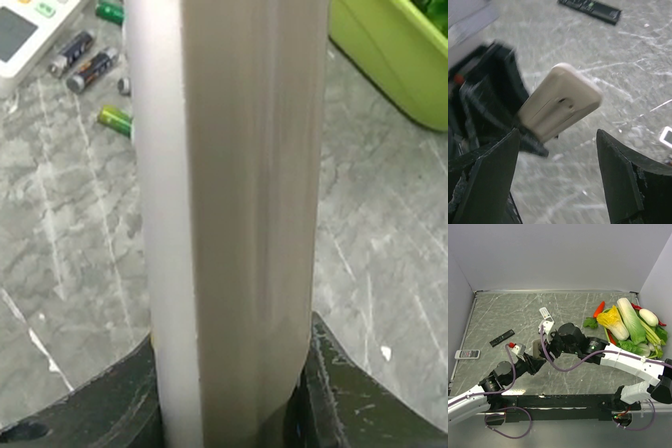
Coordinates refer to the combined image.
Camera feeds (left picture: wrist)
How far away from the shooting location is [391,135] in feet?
1.634

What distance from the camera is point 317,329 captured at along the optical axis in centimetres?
12.5

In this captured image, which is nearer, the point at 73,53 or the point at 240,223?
the point at 240,223

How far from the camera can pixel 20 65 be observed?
33.8 centimetres

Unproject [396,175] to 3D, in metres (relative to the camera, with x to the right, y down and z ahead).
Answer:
(0.133, -0.037, 0.473)

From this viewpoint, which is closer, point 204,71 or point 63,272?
point 204,71

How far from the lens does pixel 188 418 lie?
8.5 cm

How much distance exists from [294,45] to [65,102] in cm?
31.2

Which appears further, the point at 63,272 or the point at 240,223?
the point at 63,272

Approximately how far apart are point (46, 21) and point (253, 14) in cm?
33.0

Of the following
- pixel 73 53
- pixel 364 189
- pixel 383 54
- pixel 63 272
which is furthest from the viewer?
pixel 383 54

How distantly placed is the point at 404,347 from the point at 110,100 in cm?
23.5

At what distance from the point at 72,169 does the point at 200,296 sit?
0.280m

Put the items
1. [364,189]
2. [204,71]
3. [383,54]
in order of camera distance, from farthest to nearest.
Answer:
[383,54], [364,189], [204,71]

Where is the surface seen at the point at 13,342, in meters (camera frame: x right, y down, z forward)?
(-0.092, 0.052, 0.279)

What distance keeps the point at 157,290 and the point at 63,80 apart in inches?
12.56

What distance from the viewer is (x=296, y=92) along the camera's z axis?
7.4 centimetres

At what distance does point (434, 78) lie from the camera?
47.3 cm

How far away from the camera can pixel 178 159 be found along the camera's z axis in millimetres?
68

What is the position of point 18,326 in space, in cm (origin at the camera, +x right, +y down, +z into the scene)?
(-9.1, 4.6, 28.3)

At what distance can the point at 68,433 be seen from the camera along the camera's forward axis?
0.250 feet

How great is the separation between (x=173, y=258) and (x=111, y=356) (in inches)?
9.20

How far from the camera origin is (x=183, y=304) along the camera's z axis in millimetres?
76
